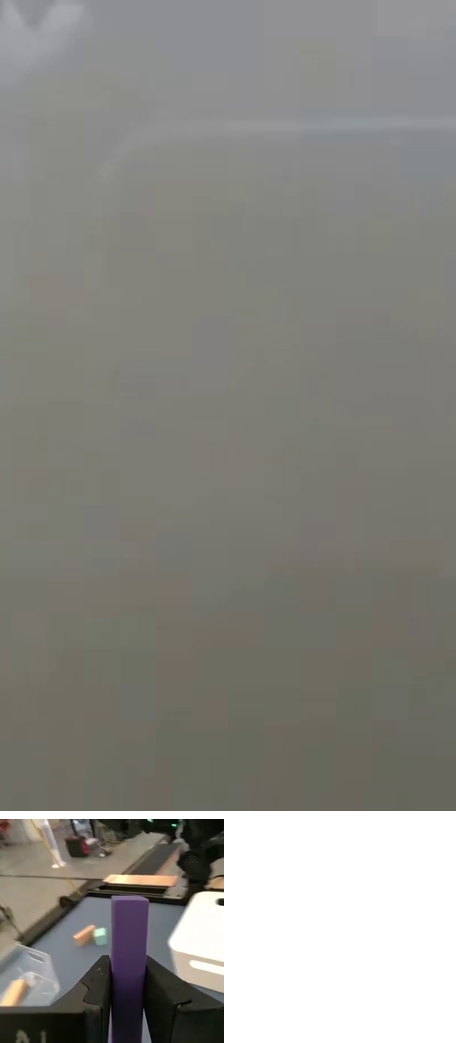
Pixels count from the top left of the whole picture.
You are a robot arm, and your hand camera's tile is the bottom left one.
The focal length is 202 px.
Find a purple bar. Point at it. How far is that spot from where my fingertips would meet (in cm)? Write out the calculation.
Where the fingertips would meet: at (124, 968), depth ~ 11.0 cm
Purple bar: at (129, 952), depth ~ 8.3 cm
Ahead = object depth - fingertip depth = 8.3 - 11.0 = -2.7 cm
Right of the fingertips ~ -0.1 cm
Down from the fingertips ~ -1.1 cm
Straight-line distance = sqrt(ahead**2 + right**2 + down**2) = sqrt((-2.7)**2 + (-0.1)**2 + (-1.1)**2) = 2.9 cm
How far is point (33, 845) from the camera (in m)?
5.214
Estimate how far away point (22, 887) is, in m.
3.479
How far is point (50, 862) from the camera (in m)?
4.263
